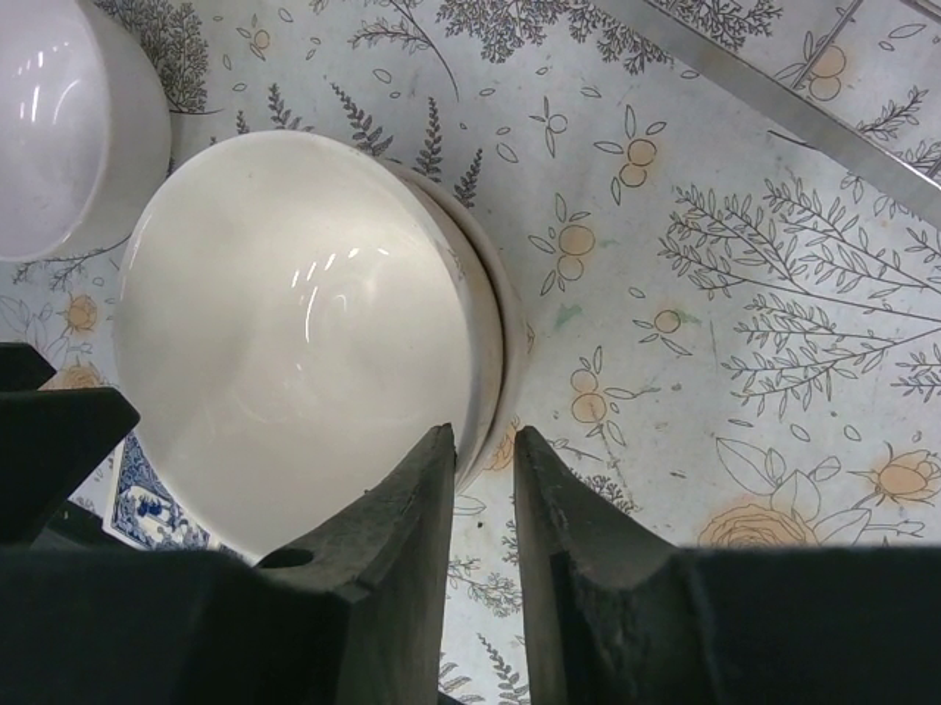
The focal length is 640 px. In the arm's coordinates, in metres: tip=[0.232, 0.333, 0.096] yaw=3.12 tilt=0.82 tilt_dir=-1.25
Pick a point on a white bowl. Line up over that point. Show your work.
White bowl: pixel (34, 102)
Where the gripper would land: (572, 383)
Gap right in the image ≈ -0.237 m
Gap up in the image ≈ 0.118 m
Image right, in the arm's axes = (cos(yaw), sin(yaw)) = (cos(3.12), sin(3.12)) = (-1.000, 0.022)
Image up, in the arm's axes = (-sin(yaw), cos(yaw)) = (-0.022, -1.000)
Move = gap right · image right + gap up · image up = -0.237 · (-1.000, 0.022) + 0.118 · (-0.022, -1.000) = (0.234, -0.123) m
Target = tip + move = (0.232, 0.333) + (0.234, -0.123) = (0.466, 0.210) m
Length of the move = √(0.234² + (-0.123)²) = 0.264 m
Lined up before moving (within 0.02 m)? 0.264 ≥ 0.02, so no
